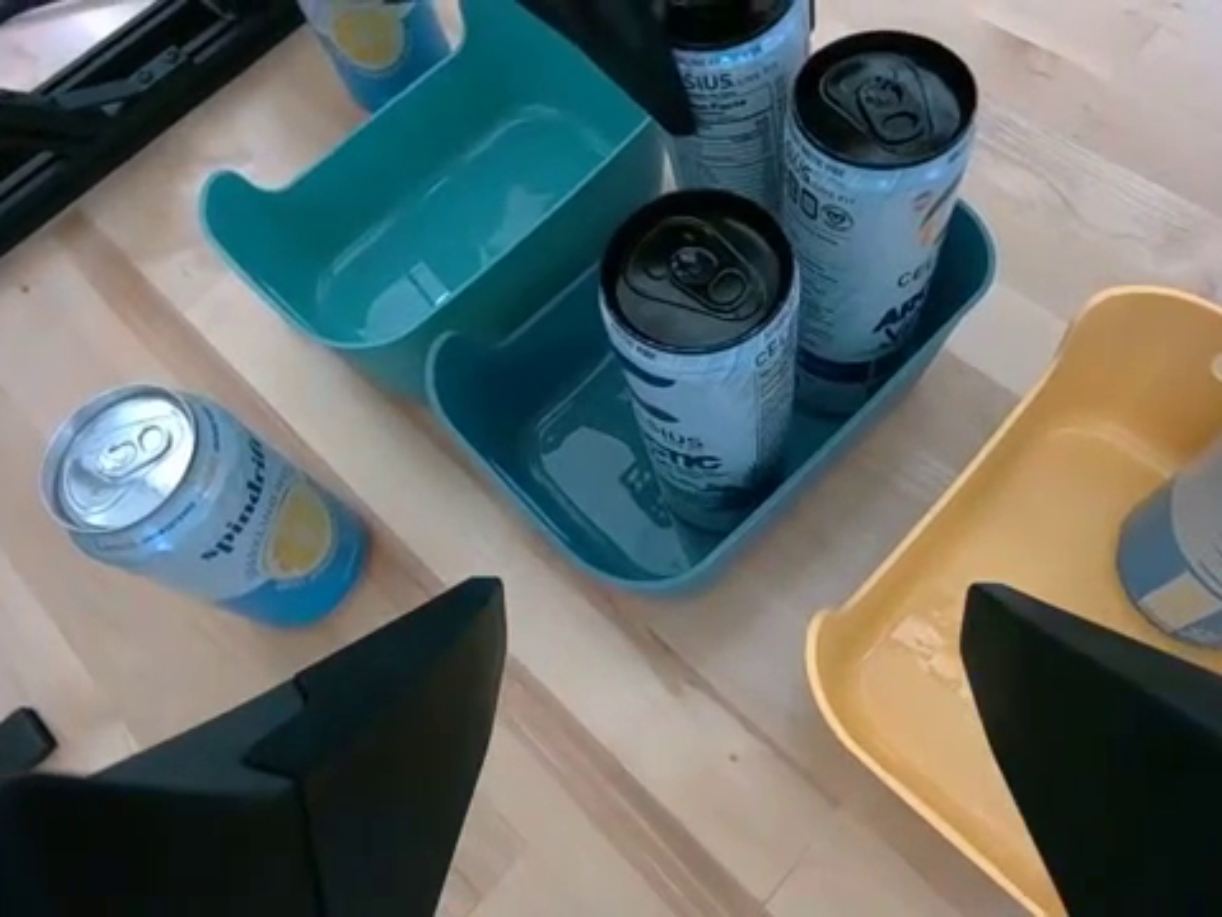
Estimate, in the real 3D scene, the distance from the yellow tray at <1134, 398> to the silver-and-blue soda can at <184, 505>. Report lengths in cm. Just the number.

36.0

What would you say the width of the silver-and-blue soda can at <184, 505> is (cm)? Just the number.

6.2

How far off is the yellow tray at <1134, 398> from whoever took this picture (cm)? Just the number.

33.8

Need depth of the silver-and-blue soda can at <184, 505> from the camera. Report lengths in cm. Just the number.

26.7

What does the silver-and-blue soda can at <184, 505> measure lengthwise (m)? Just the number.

0.128

